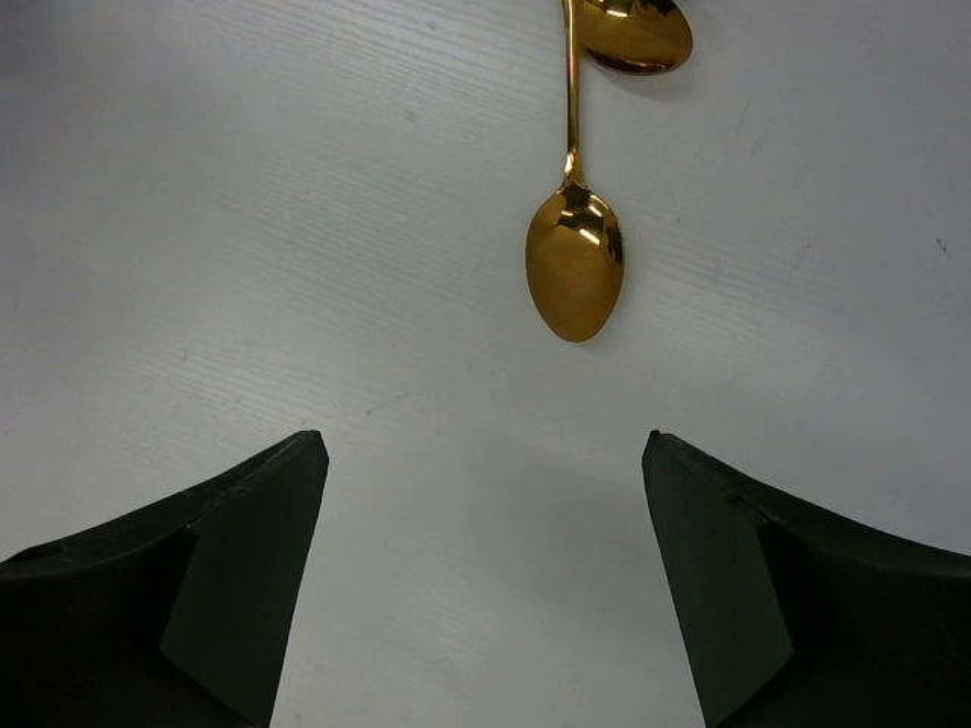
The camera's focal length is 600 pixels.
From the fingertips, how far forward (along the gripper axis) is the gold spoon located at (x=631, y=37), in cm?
16.5 cm
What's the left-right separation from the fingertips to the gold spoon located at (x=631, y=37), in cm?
5.8 cm right
